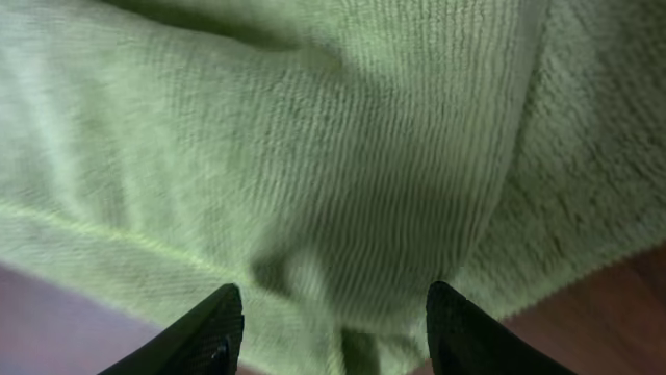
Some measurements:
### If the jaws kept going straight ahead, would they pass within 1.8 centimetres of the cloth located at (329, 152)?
No

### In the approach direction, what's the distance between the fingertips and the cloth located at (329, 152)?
Approx. 0.019 metres

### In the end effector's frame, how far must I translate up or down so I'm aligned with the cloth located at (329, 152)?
0.040 metres up

